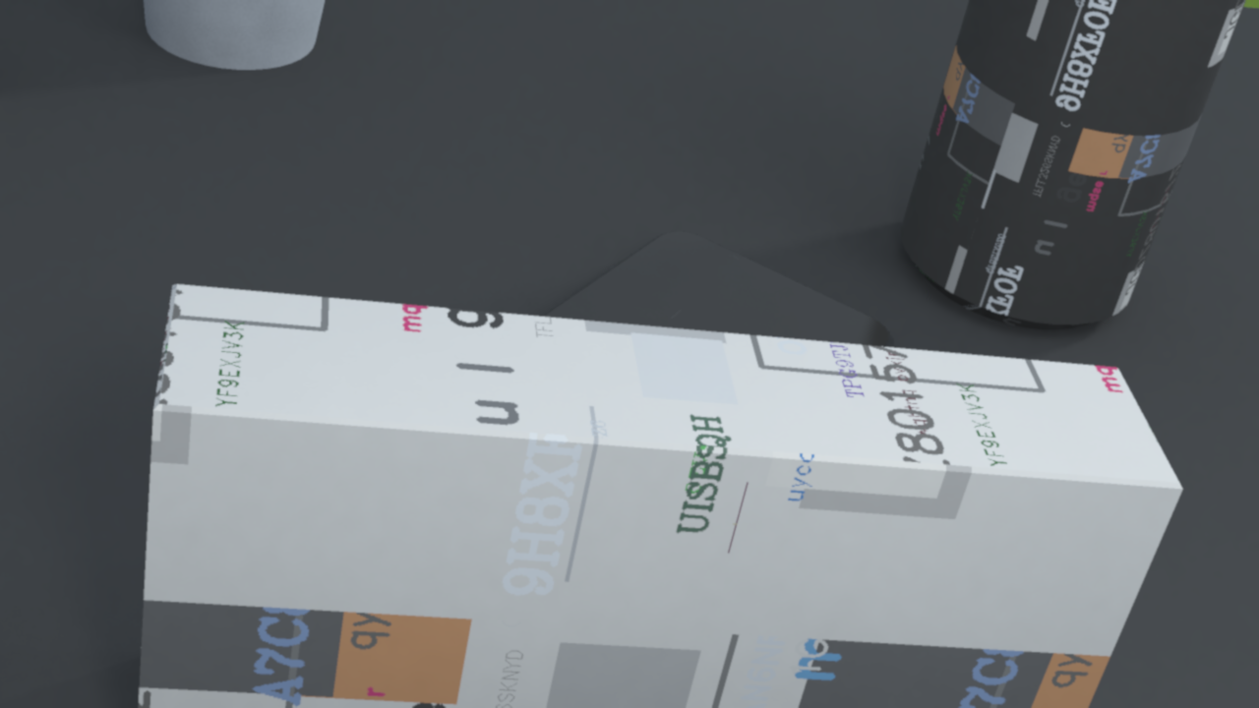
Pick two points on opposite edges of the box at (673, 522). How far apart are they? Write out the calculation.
Physical span ≈ 18.1 cm
Endpoints: (150, 495), (1156, 547)
Apparent span = √((1156 - 150)² + (547 - 495)²) = 1007 px
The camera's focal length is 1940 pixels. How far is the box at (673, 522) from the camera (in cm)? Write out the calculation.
Depth = focal length × physical span / apparent span = 1940 × 18.1 / 1007 = 34.9 cm
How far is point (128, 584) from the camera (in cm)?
41.1
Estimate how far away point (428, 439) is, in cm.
32.5
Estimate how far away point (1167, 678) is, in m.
0.45
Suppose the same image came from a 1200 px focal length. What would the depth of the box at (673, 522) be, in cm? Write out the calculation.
Depth = focal length × physical span / apparent span = 1200 × 18.1 / 1007 = 21.6 cm
